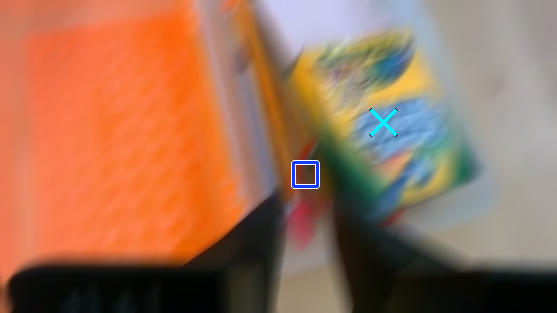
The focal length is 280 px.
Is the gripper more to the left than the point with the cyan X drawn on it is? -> Yes.
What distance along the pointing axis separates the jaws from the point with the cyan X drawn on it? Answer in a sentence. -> The point with the cyan X drawn on it lies ahead of the gripper tips, along the gripper axis, by 4 centimeters.
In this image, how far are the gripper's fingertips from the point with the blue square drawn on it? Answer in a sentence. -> The distance from the fingertips to the point with the blue square drawn on it is 6 centimeters.
